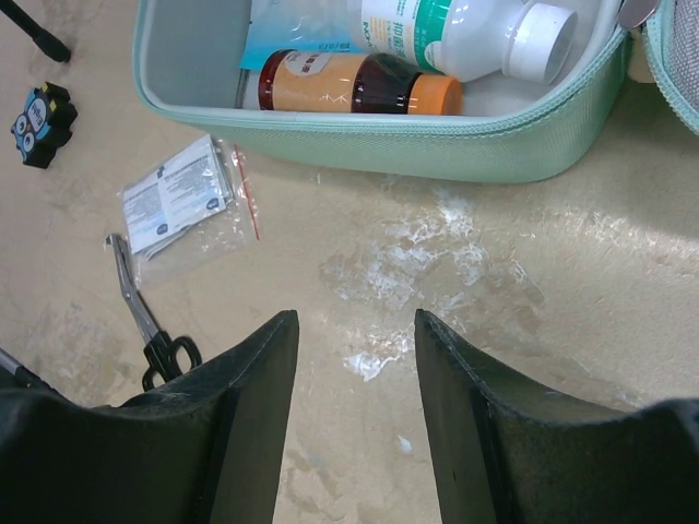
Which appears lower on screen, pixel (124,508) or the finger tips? pixel (124,508)
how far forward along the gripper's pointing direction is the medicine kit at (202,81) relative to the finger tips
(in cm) 15.8
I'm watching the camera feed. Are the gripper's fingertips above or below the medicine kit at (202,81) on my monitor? below
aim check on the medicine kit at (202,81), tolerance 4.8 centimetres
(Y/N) N
